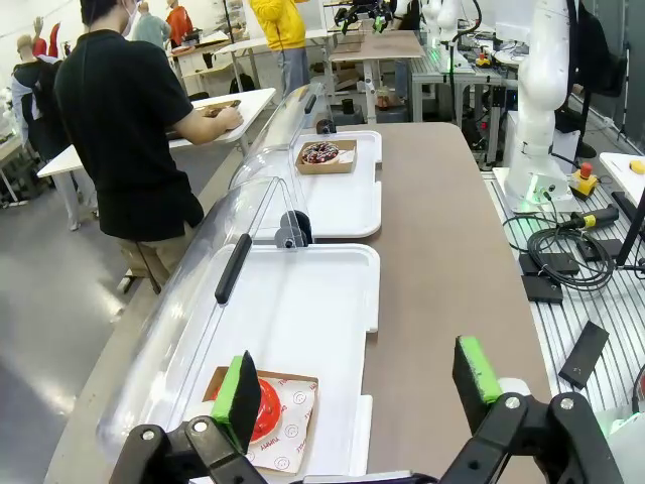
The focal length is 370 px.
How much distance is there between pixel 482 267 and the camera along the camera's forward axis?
1.904 ft

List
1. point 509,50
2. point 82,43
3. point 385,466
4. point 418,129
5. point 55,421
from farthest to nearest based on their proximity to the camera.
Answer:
point 509,50 → point 55,421 → point 418,129 → point 82,43 → point 385,466

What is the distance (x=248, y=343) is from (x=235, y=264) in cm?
20.2

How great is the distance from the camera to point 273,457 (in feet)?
1.264

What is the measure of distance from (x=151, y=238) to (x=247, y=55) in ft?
10.118

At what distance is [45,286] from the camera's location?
2.067 m

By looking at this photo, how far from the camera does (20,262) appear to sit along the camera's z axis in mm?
2342

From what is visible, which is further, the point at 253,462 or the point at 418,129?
the point at 418,129

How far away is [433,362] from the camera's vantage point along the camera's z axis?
18.28 inches

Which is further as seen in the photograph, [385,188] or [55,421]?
[55,421]

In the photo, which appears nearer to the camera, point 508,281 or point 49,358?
point 508,281

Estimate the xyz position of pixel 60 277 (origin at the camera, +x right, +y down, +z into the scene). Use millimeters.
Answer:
(-1837, 217, 2122)

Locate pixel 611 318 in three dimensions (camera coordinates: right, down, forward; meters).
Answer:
(0.621, 0.152, 0.597)

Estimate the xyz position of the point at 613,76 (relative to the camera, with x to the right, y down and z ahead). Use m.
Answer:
(1.726, -1.009, 1.480)

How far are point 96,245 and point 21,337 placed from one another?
35.65 inches

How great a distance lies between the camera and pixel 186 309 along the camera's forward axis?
342 mm

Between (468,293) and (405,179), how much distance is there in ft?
1.158

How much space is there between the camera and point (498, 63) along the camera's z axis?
2087 millimetres

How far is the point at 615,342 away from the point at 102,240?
291.0cm

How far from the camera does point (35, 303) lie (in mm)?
1955

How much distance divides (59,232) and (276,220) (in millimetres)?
2913

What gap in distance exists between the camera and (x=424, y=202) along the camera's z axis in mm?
737

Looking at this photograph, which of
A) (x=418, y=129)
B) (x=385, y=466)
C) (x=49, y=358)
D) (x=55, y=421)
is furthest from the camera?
(x=49, y=358)
